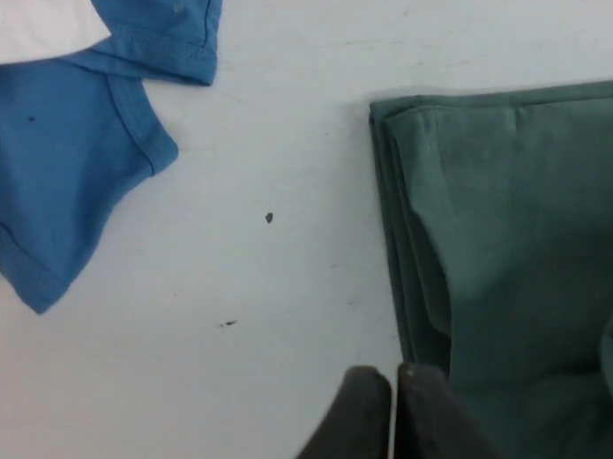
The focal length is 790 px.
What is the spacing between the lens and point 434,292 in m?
0.319

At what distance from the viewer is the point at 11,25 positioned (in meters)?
0.292

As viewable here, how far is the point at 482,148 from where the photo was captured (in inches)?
13.01

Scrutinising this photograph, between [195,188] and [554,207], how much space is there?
152 millimetres

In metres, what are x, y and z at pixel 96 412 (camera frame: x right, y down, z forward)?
(-0.082, 0.072, 0.324)

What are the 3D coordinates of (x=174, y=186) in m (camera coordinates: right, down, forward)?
(-0.054, -0.018, 0.336)

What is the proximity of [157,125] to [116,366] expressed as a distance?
0.325 feet

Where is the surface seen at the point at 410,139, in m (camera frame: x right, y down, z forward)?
(0.043, -0.037, 0.324)

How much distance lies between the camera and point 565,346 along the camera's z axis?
31.9 cm

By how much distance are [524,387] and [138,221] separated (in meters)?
0.171

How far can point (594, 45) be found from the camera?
35.3cm

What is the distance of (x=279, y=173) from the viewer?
33.9 centimetres

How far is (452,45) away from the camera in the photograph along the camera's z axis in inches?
13.76

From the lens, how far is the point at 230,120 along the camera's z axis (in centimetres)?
34.1

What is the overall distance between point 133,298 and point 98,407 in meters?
0.045

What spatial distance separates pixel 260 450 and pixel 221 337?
4.8cm

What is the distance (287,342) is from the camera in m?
0.331

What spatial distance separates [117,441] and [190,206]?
0.098m
